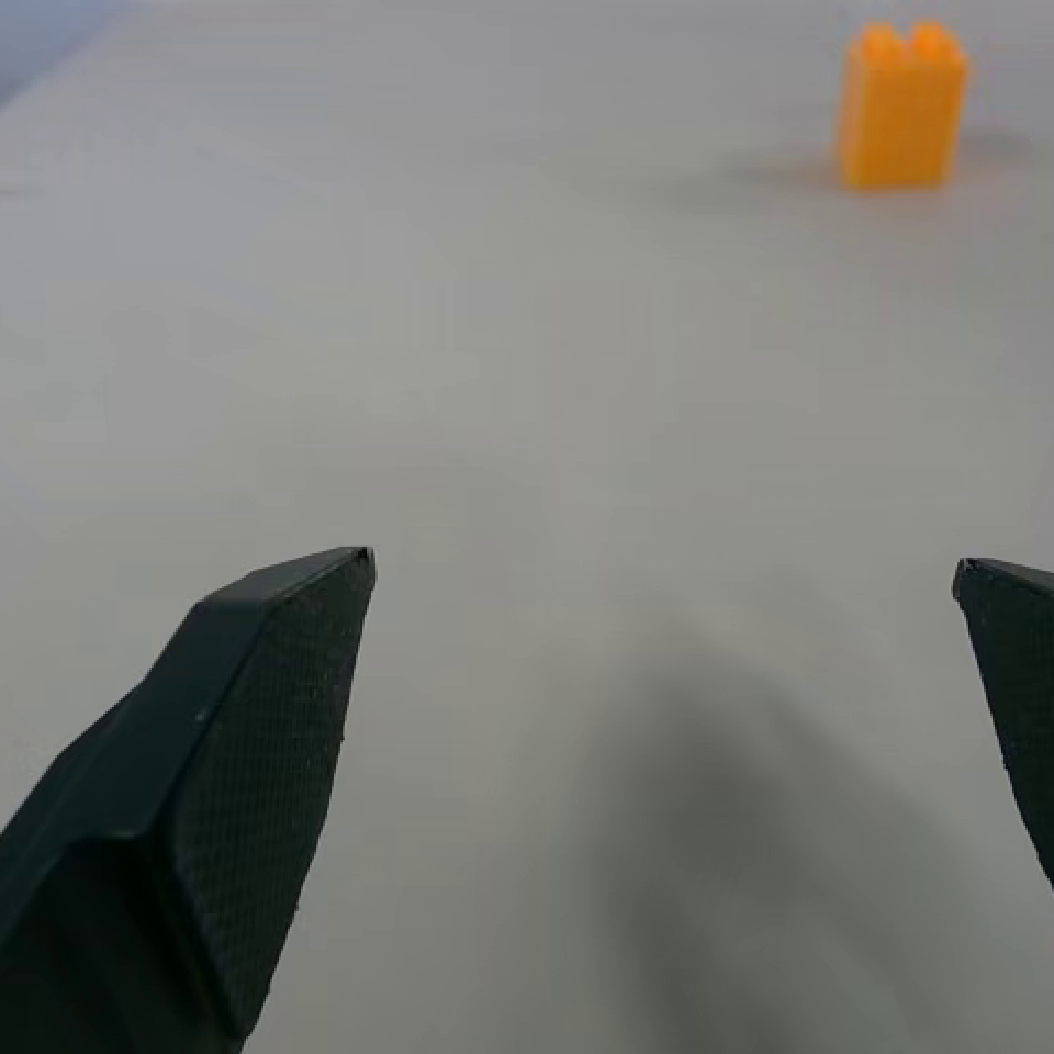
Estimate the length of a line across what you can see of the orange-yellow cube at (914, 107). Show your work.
Real span ≈ 3.7 cm
Endpoints: (839, 101), (959, 112)
Span in pixels = √((959 - 839)² + (112 - 101)²) = 121 px
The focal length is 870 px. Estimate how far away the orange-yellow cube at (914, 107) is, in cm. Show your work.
Depth = focal length × real span / span in pixels = 870 × 3.7 / 121 = 26.6 cm
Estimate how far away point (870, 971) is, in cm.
10.2
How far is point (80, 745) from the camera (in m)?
0.06
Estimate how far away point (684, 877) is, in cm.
11.4
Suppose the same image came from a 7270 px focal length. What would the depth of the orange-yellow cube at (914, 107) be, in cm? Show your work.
Depth = focal length × real span / span in pixels = 7270 × 3.7 / 121 = 222.3 cm
